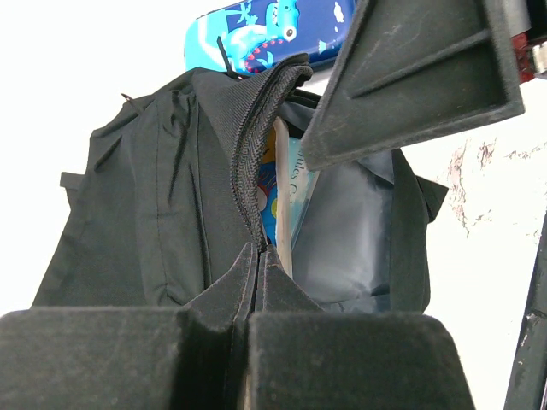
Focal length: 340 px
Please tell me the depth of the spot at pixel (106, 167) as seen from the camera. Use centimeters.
44.5

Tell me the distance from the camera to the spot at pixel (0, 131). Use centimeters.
50.2

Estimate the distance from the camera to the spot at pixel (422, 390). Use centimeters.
2.9

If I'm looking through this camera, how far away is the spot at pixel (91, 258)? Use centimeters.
40.1

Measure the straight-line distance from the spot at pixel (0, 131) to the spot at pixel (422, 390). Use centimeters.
65.3

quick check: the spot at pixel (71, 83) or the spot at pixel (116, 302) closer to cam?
spot at pixel (116, 302)

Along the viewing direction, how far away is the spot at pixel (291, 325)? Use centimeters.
3.3

